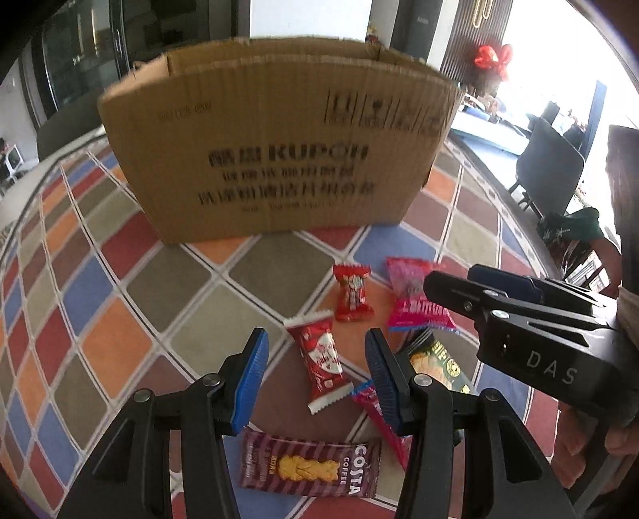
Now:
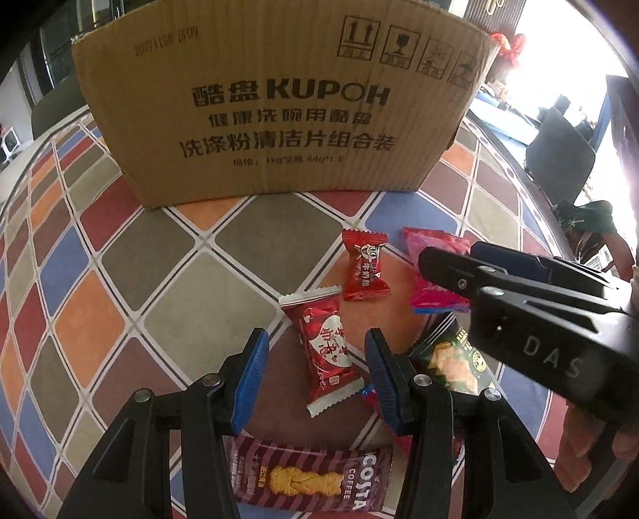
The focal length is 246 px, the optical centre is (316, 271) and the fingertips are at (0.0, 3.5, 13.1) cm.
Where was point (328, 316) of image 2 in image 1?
[322, 334]
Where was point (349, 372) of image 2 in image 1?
[340, 377]
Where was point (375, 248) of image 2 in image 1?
[360, 278]
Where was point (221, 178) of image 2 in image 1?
[232, 221]
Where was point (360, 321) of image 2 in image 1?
[349, 338]
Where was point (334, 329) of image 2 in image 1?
[327, 344]
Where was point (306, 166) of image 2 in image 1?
[302, 210]
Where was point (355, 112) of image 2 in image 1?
[340, 167]
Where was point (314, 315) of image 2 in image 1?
[312, 333]
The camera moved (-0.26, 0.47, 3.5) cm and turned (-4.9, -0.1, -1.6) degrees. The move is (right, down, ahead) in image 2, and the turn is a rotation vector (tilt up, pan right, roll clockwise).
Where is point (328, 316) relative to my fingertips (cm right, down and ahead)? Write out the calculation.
Same point in image 1: (322, 334)
Lens distortion: small
With the camera's turn undone = (322, 334) rotated by (4.9, 0.1, 1.6) degrees = (321, 312)
Shift in x = 321 − 328 = -7 px, too small to triangulate
Estimated depth ≈ 12.1 cm
Right of the camera = (x − centre x) × depth / focal length = (328 − 316) × 12.1 / 246 = 0.6 cm
Down from the camera = (y − centre y) × depth / focal length = (316 − 271) × 12.1 / 246 = 2.2 cm
Offset = (right, down, depth) − fingertips = (0.6, 2.2, 12.1) − (0.0, 3.5, 13.1) = (0.6, -1.3, -1.0) cm
Between the fingers? maybe
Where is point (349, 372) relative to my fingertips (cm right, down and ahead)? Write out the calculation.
Same point in image 1: (340, 377)
Lens distortion: too large to triangulate
Estimated depth ≈ 11.3 cm
Right of the camera ≈ 1.6 cm
Down from the camera ≈ 5.0 cm
Offset = (right, down, depth) − fingertips = (1.6, 5.0, 11.3) − (0.0, 3.5, 13.1) = (1.6, 1.5, -1.8) cm
Between the fingers? yes
